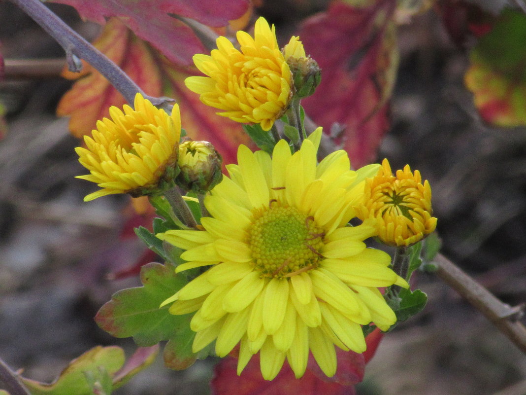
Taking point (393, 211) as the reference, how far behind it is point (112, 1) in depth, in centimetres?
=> 5.2 centimeters
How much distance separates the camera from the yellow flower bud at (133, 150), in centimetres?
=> 18.5 centimeters
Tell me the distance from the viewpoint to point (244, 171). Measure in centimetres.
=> 19.1 centimeters
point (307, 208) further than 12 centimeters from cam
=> Yes
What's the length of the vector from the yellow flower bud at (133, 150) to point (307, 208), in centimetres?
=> 4.1 centimeters
